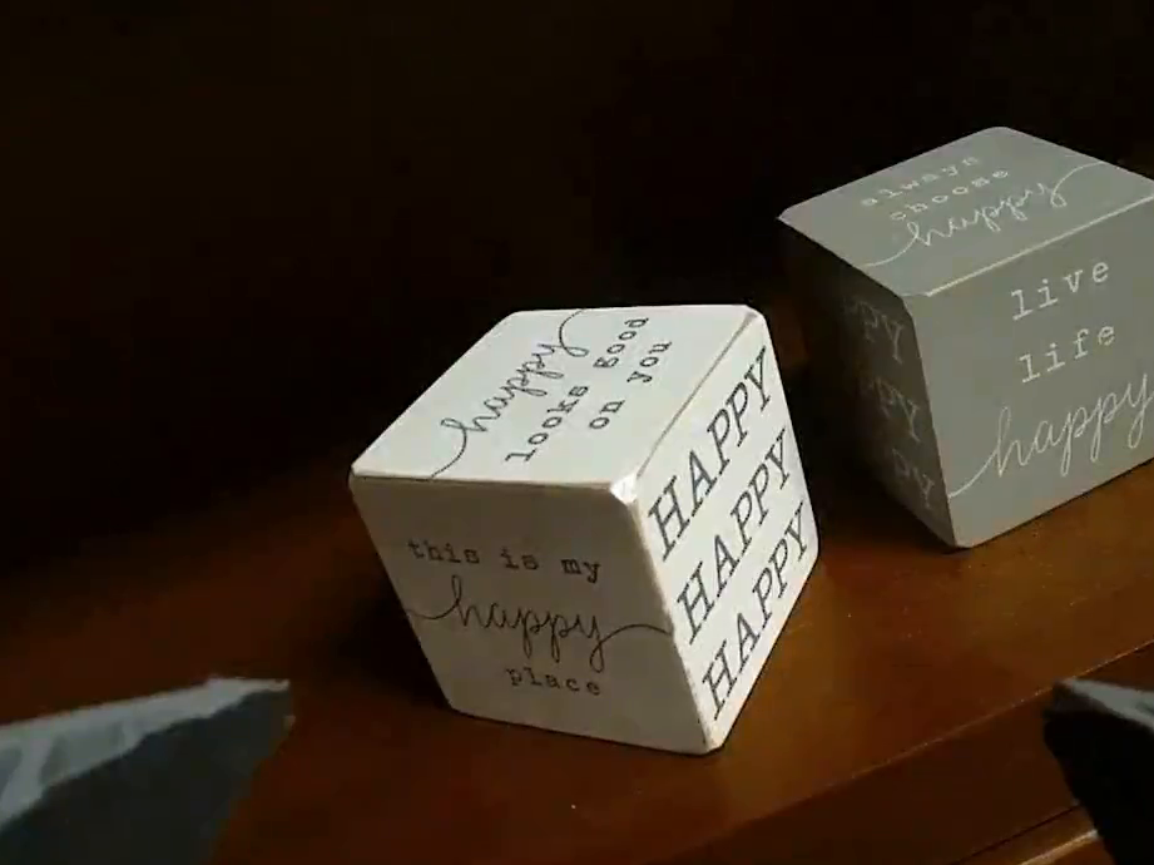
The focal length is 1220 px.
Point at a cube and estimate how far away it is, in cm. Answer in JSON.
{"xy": [588, 510], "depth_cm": 24.9}
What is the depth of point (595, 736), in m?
0.289
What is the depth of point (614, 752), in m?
0.284
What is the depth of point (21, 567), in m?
0.455
